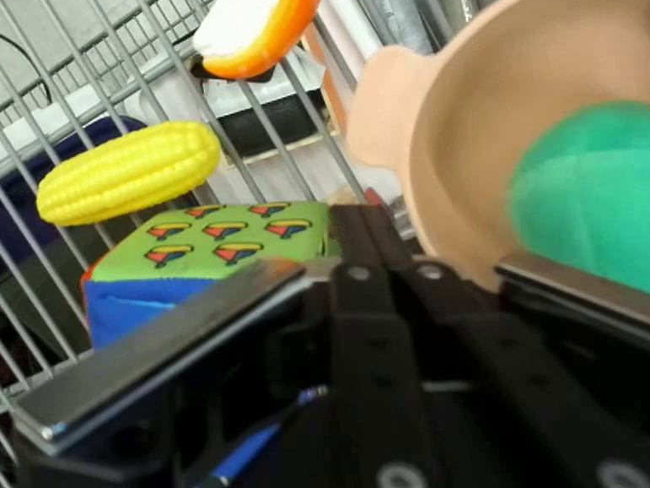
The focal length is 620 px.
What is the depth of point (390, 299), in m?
0.11
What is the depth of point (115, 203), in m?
0.26
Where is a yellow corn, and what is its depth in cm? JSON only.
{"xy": [149, 165], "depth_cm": 24.5}
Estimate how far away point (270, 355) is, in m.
0.12
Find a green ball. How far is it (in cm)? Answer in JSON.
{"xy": [636, 206], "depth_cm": 17.2}
